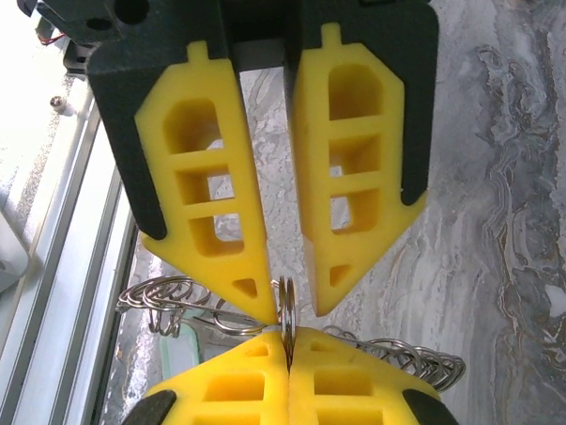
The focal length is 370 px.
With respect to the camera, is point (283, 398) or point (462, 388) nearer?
point (283, 398)

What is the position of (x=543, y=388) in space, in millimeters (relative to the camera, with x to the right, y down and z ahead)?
(164, 111, 228)

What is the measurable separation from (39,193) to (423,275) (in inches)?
10.98

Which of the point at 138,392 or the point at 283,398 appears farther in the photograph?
the point at 138,392

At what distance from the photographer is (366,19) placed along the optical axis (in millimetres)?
66

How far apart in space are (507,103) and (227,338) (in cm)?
29.2

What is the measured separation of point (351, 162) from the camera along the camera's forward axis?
88 millimetres

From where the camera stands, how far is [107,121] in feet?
0.23

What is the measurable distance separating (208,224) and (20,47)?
13.28 inches

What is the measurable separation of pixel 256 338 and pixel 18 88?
323 mm

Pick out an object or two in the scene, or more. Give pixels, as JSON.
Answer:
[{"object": "keyring", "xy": [286, 306]}]

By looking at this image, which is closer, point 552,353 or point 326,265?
point 326,265

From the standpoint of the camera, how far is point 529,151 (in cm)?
28.9

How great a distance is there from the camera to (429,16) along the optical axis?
67 millimetres

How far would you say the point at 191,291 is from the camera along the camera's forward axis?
24.2 cm

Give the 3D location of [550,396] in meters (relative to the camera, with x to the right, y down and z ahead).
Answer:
(0.167, 0.115, 0.226)

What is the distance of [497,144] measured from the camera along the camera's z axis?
29.1 centimetres

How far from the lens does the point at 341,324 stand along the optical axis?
0.24 m
